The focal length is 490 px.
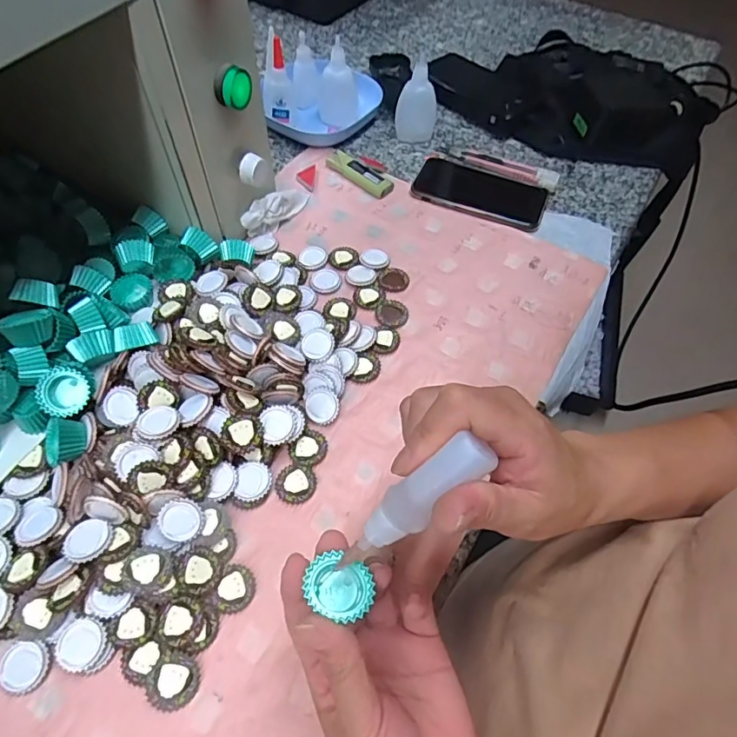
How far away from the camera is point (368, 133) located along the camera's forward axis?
0.59m

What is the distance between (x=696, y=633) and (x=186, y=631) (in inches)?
10.69

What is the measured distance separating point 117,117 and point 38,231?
0.453ft

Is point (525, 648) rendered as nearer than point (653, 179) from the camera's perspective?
Yes

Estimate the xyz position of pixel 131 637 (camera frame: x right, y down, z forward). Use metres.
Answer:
(-0.142, 0.161, 0.295)

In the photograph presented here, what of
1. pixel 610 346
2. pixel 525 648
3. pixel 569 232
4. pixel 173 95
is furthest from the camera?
pixel 610 346

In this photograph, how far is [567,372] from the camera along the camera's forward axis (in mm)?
424

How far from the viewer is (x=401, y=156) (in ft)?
1.88

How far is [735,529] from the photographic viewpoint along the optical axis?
0.779 ft

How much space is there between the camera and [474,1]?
32.11 inches

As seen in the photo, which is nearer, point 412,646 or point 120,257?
point 412,646

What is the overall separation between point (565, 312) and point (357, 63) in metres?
0.48

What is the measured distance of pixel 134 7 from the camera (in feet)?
0.95

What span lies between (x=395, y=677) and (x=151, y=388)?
0.783 feet

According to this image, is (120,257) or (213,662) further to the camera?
(120,257)

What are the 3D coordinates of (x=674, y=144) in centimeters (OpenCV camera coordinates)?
(38.9, -28.4, 62.6)

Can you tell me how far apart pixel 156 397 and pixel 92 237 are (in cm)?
17.0

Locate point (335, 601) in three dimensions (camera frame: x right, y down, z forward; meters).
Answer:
(-0.017, 0.116, 0.246)

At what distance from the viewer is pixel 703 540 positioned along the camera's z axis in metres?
0.25

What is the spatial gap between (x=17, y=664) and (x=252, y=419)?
0.643ft

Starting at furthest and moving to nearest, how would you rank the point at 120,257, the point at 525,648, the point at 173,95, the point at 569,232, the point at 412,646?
1. the point at 569,232
2. the point at 120,257
3. the point at 173,95
4. the point at 525,648
5. the point at 412,646

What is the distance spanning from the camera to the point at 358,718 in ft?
0.72

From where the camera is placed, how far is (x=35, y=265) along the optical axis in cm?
40.8
